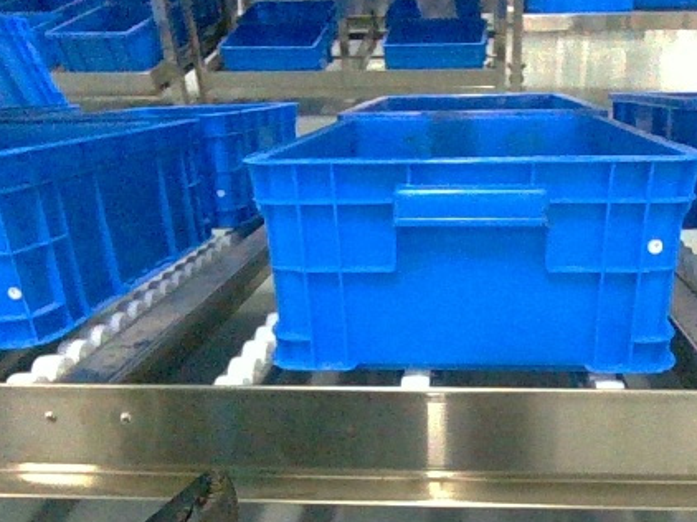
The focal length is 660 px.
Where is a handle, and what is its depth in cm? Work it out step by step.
Pixel: (476, 205)
Edge pixels: (395, 207), (547, 207)
Size in pixels = 547 - 395 = 152 px
Physical size ≈ 10.3 cm
Distance = focal length × physical size / size in pixels = 660 × 10.3 / 152 = 44.7 cm
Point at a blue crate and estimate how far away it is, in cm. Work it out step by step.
Pixel: (509, 238)
Edge pixels: (269, 238), (677, 242)
Size in pixels = √((677 - 269)² + (242 - 238)²) = 408 px
Physical size ≈ 29.4 cm
Distance = focal length × physical size / size in pixels = 660 × 29.4 / 408 = 47.6 cm
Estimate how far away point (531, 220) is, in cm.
44.7
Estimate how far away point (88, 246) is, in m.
0.634
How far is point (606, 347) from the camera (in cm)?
50.9
